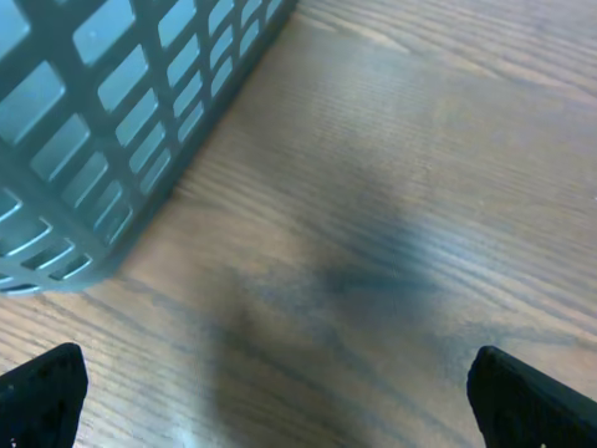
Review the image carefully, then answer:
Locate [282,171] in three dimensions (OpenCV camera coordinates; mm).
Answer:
(-10, -34, 263)

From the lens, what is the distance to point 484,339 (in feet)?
0.752

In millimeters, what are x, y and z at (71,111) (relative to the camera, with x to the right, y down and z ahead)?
(-71, -35, 122)

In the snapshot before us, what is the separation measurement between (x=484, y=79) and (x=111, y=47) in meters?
0.276

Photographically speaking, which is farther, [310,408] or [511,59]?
[511,59]

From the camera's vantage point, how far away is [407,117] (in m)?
0.289

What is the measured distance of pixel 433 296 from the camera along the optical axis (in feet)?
0.777

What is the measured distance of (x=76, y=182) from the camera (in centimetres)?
14.6

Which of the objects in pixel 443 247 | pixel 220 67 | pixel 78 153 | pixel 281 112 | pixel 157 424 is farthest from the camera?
pixel 281 112

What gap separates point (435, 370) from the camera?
22.0 cm

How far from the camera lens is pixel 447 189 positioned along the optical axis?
267 mm

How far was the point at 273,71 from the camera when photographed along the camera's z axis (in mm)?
297

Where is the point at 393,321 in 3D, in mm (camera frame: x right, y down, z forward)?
(53, 55, 229)

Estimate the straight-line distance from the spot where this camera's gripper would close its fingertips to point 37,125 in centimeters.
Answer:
9.5

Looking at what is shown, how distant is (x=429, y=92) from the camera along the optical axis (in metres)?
0.300

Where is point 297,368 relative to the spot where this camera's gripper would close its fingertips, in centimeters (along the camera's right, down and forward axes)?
(0.6, 4.3, 11.9)

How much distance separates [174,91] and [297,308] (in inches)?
5.11

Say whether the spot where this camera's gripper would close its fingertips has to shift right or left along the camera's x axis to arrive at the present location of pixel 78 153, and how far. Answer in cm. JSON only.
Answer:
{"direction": "left", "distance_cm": 6.9}

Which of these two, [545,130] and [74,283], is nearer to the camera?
[74,283]

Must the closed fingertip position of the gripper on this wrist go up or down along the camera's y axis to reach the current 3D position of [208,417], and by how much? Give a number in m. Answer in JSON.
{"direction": "down", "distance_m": 0.064}

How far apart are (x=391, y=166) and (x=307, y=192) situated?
0.059 m

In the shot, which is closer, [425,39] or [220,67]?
[220,67]

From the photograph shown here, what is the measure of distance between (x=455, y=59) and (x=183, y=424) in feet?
1.022

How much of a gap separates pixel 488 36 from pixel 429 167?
0.140 meters

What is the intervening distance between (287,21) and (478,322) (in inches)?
10.14

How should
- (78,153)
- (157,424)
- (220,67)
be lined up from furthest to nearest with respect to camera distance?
(220,67)
(157,424)
(78,153)

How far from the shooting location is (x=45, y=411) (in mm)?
81
